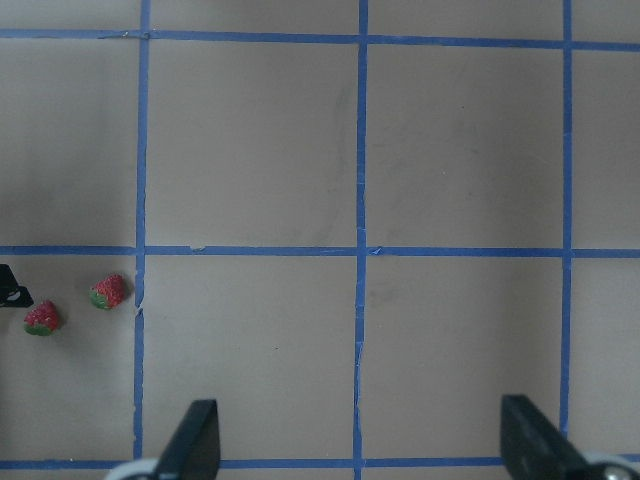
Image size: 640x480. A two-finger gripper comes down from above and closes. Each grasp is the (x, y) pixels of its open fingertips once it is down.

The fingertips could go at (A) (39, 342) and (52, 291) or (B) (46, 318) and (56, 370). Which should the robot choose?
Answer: A

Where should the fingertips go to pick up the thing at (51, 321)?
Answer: [[39, 292], [55, 343]]

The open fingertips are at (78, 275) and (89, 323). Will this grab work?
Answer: No

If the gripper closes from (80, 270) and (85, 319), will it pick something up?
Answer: No

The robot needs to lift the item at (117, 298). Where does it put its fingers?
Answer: [[104, 268], [117, 315]]

